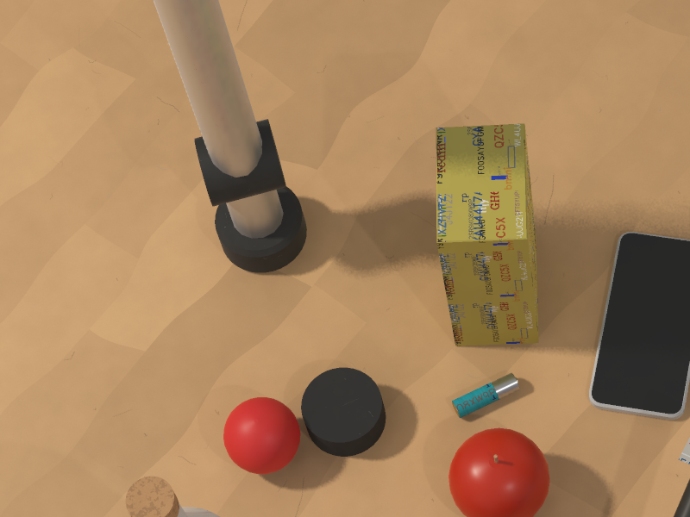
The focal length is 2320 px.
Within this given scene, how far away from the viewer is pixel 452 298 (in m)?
1.683

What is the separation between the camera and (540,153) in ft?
5.983

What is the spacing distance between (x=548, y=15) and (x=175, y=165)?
0.325 meters

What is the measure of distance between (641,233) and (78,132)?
463 millimetres

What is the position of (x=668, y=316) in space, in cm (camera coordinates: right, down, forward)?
(24.2, 4.4, 173.9)

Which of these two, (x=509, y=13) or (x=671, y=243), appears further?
(x=509, y=13)

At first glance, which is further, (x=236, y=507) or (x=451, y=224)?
(x=236, y=507)

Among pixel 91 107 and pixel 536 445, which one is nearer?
pixel 536 445

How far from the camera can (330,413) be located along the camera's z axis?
1715mm

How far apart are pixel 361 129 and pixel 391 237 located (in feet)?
0.330

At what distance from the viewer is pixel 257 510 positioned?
1.717 metres

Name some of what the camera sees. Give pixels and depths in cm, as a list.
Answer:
- cap (343, 412): 171.4 cm
- box (487, 233): 160.2 cm

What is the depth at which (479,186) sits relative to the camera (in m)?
1.619

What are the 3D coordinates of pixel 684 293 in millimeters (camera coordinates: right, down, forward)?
(255, 26, 1746)

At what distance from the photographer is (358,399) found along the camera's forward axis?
1.717 m

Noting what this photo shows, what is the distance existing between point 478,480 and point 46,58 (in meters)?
0.546

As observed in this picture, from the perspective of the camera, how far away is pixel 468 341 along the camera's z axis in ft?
5.740

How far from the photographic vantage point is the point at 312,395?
172.3cm
